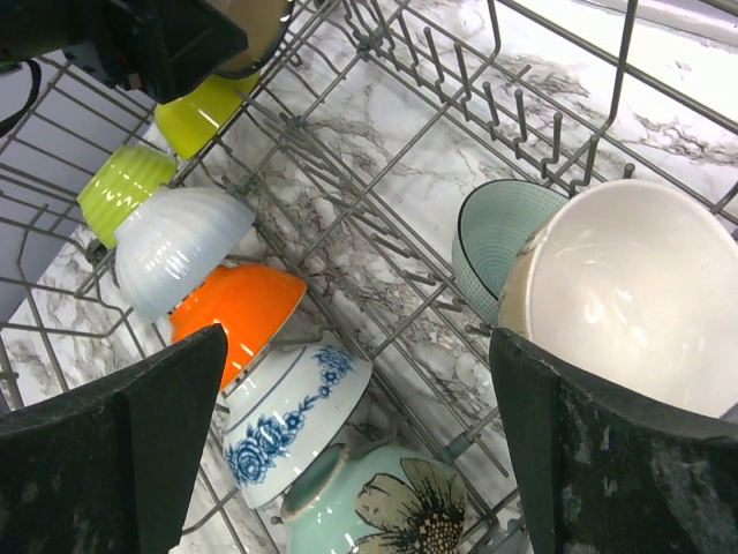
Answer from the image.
What lateral offset do the fingertips have to make up to be aligned with the white bowl @ (295, 401)? left 3.8 centimetres
What lateral offset do the fingertips have to make up to be aligned with the orange bowl @ (249, 299)? left 7.6 centimetres
What lateral offset do the fingertips have to make up to be aligned with the teal bowl @ (501, 214)? right 9.4 centimetres
How deep is the white bowl @ (295, 401) relative to the fingertips, in the gripper's pointing direction? 3.4 centimetres
From the fingertips, how far forward (along the gripper axis) is the orange bowl @ (249, 299)? 10.5 centimetres
